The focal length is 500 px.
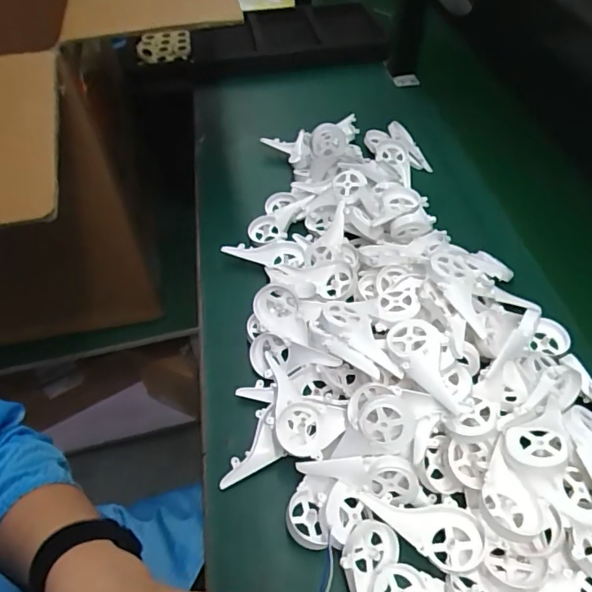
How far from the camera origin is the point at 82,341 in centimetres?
83.7

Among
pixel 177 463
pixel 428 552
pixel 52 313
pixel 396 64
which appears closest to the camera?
pixel 428 552

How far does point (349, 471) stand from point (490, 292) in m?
0.25

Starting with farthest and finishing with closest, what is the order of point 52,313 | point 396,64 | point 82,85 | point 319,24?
point 319,24, point 396,64, point 52,313, point 82,85

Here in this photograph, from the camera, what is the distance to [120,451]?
1.16 meters

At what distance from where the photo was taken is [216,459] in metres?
0.44

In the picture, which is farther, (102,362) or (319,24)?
(102,362)

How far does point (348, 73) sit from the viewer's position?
920 mm

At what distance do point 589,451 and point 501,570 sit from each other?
110 millimetres

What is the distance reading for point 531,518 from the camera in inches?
14.27

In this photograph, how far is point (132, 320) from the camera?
32.81 inches

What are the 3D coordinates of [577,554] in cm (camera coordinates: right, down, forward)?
(19.9, 18.3, 35.4)

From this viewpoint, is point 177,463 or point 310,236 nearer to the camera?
point 310,236

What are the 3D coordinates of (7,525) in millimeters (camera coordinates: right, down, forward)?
(-204, 162, 354)

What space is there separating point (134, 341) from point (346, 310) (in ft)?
1.64

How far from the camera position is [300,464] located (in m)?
0.41

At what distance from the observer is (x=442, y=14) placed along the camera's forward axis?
105.0 centimetres

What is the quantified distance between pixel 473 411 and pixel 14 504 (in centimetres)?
34.8

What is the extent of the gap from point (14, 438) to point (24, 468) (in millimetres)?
32

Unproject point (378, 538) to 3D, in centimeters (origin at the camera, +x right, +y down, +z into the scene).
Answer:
(6.4, 18.7, 38.5)

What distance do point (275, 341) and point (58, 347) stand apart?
50.7cm

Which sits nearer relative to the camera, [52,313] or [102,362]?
[52,313]

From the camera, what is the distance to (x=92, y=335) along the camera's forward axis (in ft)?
2.75
